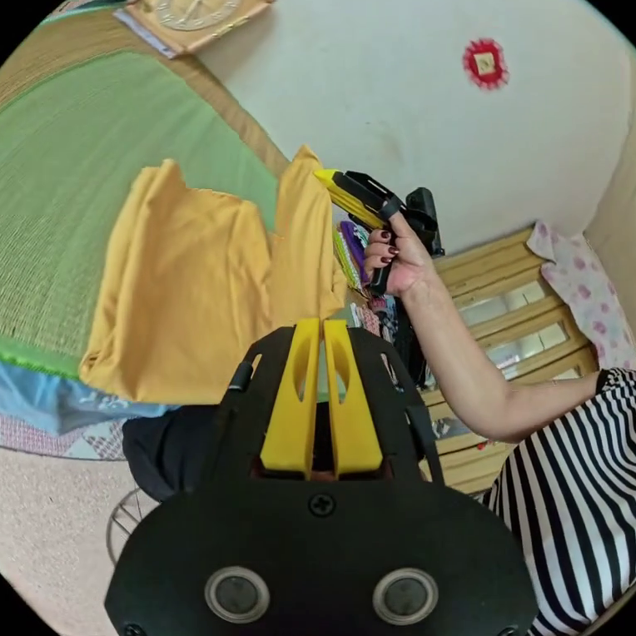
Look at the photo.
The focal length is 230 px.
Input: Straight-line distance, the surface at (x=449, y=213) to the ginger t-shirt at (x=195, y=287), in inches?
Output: 50.8 in.
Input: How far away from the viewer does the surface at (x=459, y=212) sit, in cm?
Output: 106.7 cm.
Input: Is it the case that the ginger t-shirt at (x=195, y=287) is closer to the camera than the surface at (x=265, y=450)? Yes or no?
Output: No.
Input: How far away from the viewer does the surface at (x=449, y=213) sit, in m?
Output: 1.068 m.
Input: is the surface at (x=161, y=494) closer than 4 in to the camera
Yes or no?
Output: No.
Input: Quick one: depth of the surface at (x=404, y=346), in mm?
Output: 999 mm.
